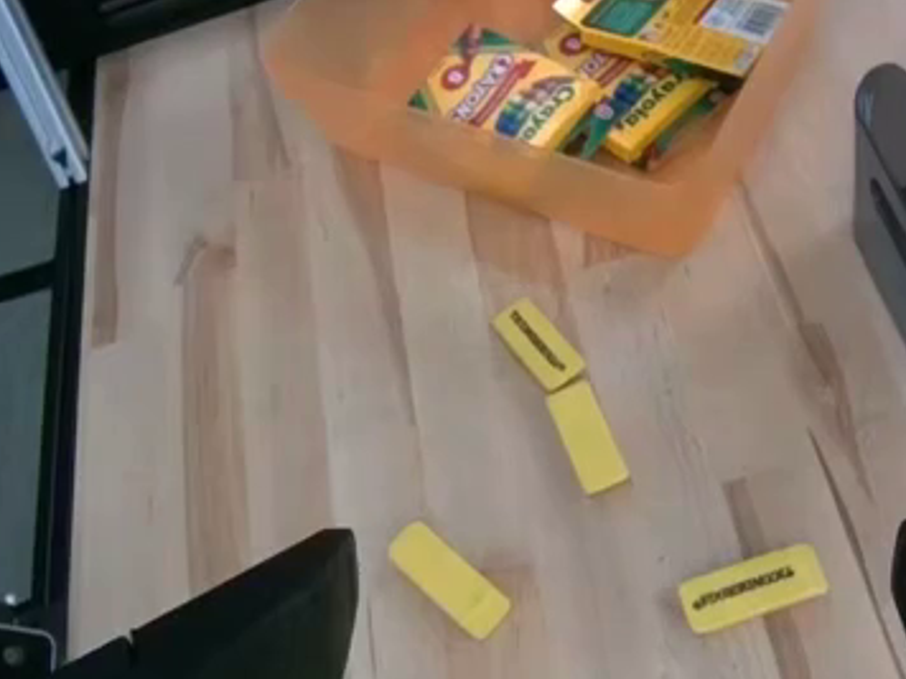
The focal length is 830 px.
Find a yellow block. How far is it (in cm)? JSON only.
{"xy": [426, 560], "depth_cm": 36.2}
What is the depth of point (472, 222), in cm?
44.2
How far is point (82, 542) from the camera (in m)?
0.408
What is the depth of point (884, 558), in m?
0.339
